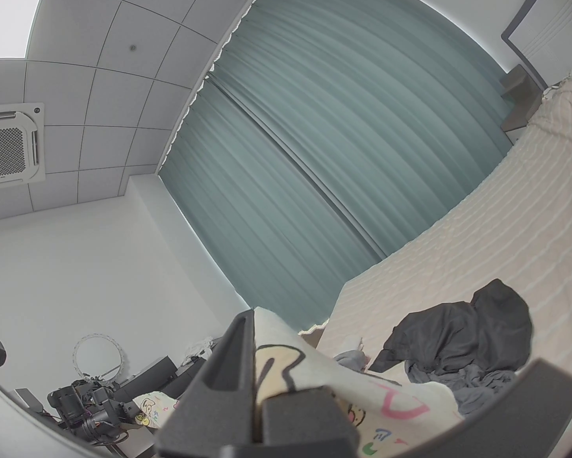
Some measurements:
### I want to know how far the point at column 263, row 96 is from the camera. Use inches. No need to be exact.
65 in.

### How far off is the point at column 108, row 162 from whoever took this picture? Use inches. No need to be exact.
Looks like 69 in.

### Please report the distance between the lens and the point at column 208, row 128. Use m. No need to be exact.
2.00 m, roughly.

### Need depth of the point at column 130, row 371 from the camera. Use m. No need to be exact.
Estimated at 1.39 m.

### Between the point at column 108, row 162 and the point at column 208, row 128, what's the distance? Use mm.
About 1306 mm, straight-line.

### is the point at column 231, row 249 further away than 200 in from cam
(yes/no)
no

